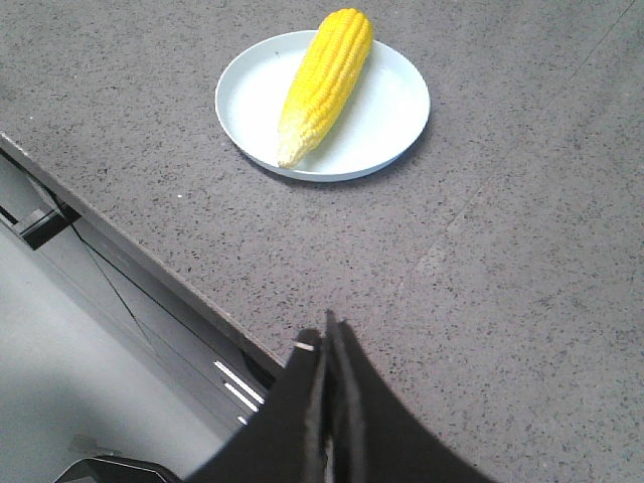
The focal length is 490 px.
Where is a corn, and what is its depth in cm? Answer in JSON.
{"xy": [329, 69], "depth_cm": 40.4}
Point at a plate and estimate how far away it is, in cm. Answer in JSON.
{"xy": [383, 118], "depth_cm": 43.6}
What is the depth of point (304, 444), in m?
0.07
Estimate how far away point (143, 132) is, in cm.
42.5
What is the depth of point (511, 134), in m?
0.43
